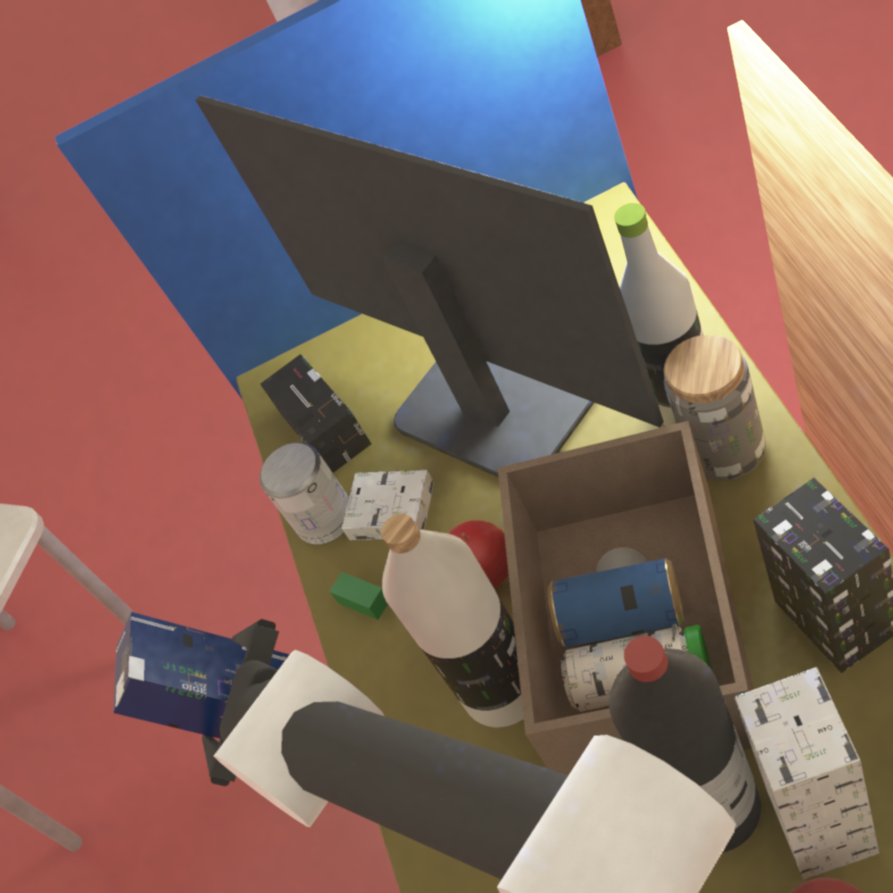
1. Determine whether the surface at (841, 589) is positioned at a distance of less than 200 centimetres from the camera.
yes
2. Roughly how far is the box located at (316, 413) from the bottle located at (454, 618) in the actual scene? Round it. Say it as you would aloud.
forty-eight centimetres
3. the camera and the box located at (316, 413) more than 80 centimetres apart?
yes
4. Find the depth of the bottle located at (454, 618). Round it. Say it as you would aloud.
one hundred sixteen centimetres
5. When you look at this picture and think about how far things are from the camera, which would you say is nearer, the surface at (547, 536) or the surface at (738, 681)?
the surface at (738, 681)
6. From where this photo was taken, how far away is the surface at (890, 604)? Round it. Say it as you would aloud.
one hundred twenty centimetres
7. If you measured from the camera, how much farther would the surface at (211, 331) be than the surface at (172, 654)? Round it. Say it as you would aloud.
fifty-two centimetres
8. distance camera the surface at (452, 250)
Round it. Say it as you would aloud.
one hundred thirty-two centimetres
